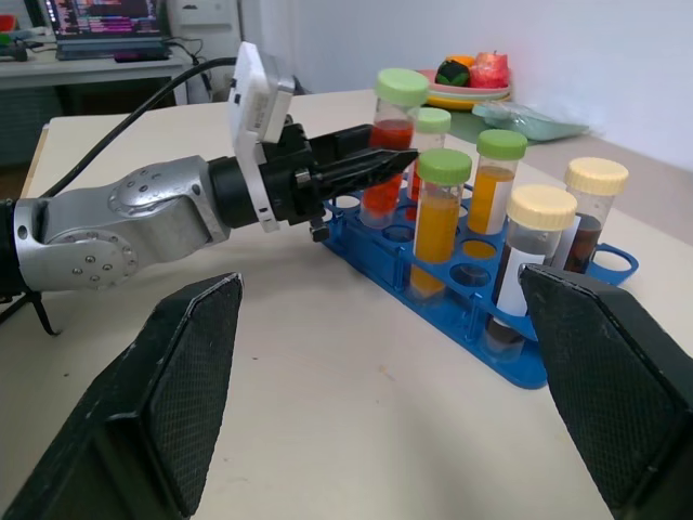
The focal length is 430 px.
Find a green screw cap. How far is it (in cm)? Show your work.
Location: (444, 167)
Opposite edges: (418, 167), (471, 167)
Size in the image = 471 - 418 = 53 px
True size ≈ 3.3 cm
Depth = focal length · true size / size in the image = 430 · 3.3 / 53 = 26.8 cm
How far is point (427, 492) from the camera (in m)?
0.21
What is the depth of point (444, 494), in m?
0.21
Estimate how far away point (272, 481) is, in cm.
21.6
